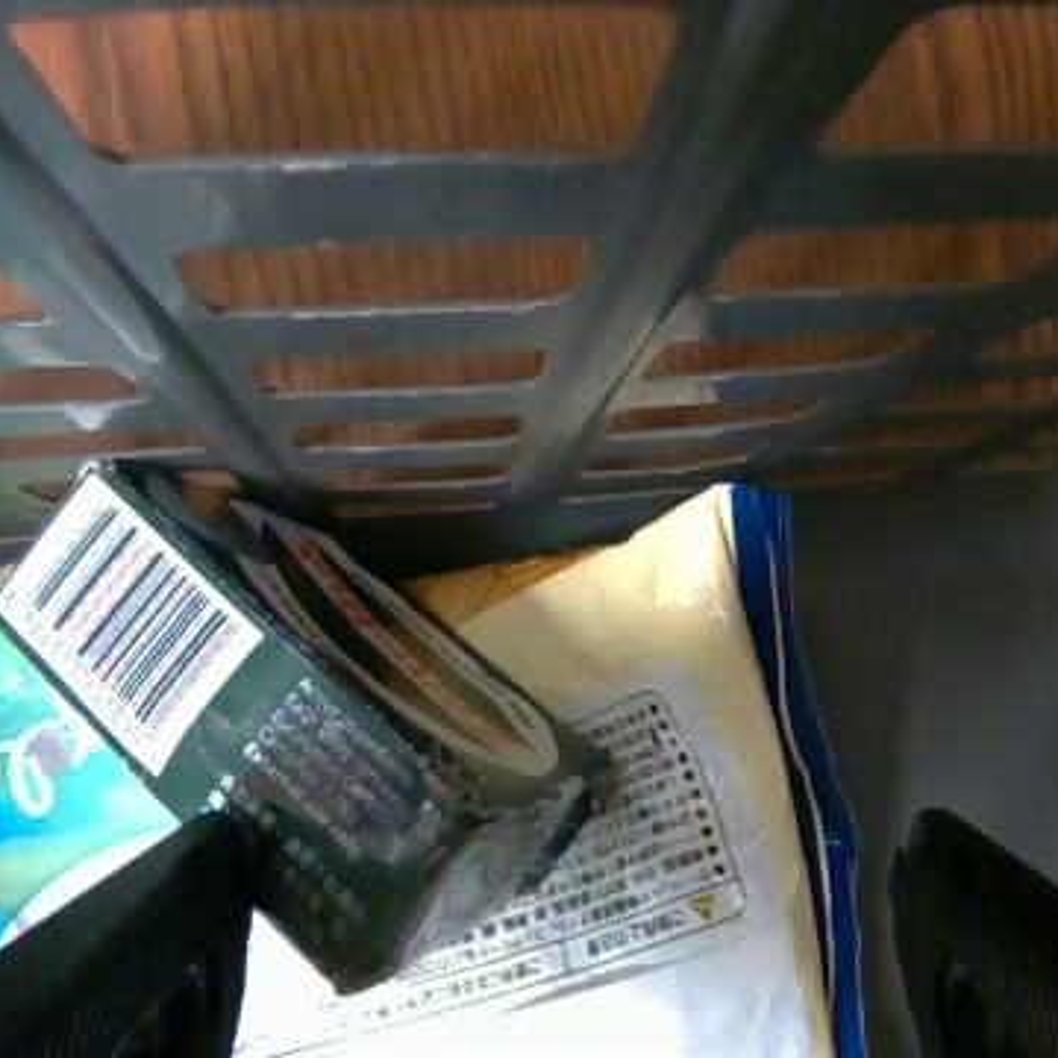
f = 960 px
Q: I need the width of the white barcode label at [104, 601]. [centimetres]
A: ~1.9 centimetres
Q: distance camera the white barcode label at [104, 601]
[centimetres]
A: ~10.6 centimetres
